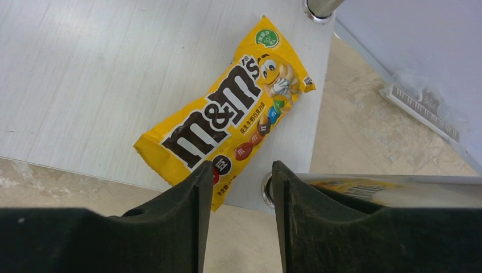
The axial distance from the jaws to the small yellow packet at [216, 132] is 1.4 cm.
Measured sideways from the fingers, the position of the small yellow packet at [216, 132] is 1.5 cm to the left.
